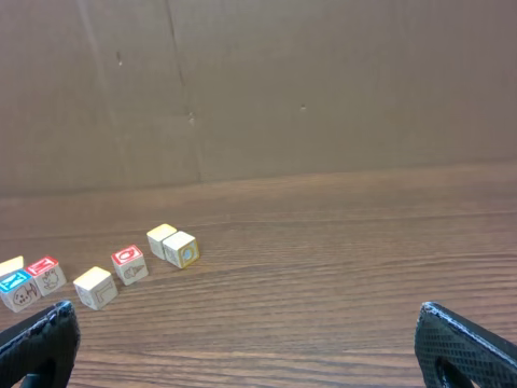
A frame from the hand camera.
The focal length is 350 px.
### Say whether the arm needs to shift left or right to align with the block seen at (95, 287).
The block seen at (95, 287)? left.

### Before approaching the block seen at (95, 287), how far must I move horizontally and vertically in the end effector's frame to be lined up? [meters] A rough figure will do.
Shift 0.16 m left and 0.17 m down.

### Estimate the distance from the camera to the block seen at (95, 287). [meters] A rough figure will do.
About 0.37 m.

